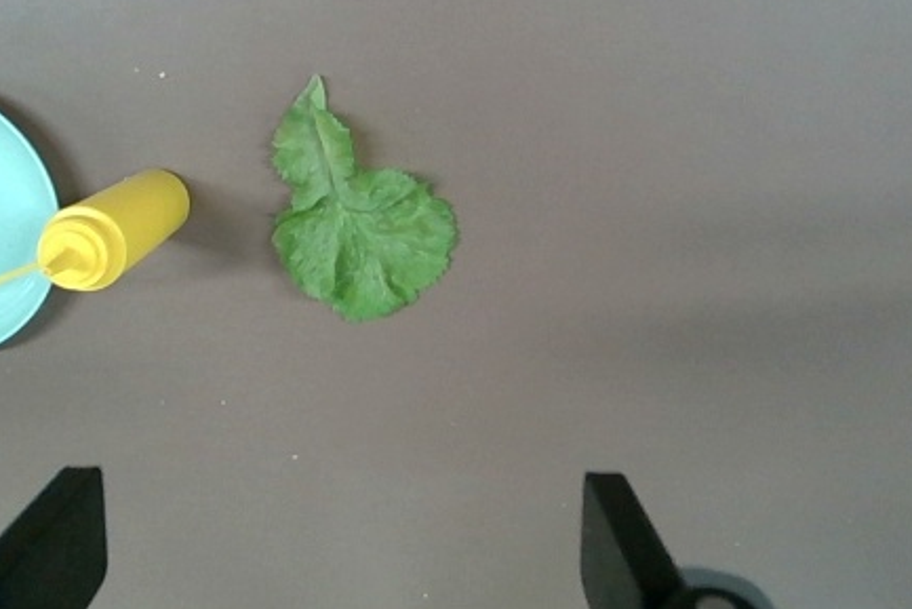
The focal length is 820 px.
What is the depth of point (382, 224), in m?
0.564
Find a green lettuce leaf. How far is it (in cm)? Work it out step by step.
Position in the image: (365, 239)
Endpoints: (274, 147), (420, 291)
Span in the image = sqrt((420 - 274)^2 + (291 - 147)^2) = 205 px
Real span ≈ 14.3 cm
Distance from the camera = focal length * real span / span in the image = 820 * 14.3 / 205 = 57.2 cm
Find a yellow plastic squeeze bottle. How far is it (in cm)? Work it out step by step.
Position in the image: (102, 234)
Endpoints: (97, 195), (132, 265)
Span in the image = sqrt((132 - 97)^2 + (265 - 195)^2) = 78 px
Real span ≈ 4.4 cm
Distance from the camera = focal length * real span / span in the image = 820 * 4.4 / 78 = 46.3 cm
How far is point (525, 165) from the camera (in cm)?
56.2
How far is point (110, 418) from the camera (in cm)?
60.8
